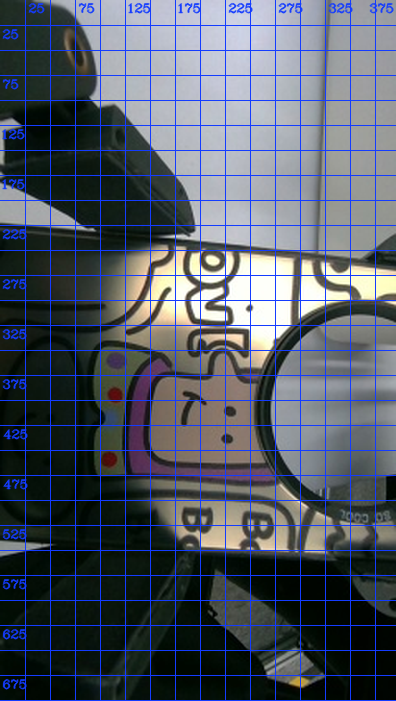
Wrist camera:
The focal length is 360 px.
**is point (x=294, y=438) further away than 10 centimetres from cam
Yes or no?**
yes

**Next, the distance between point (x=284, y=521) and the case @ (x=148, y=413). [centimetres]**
4.2

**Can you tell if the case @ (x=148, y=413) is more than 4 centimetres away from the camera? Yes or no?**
yes

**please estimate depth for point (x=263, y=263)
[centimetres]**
8.7

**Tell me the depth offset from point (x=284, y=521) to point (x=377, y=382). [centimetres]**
20.2

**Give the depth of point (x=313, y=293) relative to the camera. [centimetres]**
8.8

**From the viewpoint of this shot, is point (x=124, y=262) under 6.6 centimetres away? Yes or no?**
no

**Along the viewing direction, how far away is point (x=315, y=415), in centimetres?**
25.1

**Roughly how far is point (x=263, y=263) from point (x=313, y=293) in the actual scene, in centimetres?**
1.5

